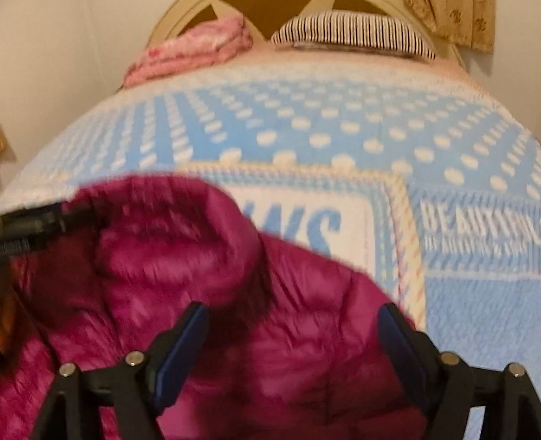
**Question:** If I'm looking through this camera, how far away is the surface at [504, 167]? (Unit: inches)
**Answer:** 10.3 inches.

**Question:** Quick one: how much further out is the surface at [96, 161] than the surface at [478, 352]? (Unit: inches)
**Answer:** 12.0 inches.

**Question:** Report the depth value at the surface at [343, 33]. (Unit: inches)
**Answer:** 30.4 inches.

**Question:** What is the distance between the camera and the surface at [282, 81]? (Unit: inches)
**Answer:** 21.9 inches.

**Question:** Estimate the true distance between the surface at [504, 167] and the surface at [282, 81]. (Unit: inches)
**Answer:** 19.7 inches.

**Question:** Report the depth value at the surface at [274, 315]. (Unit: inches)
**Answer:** 5.9 inches.

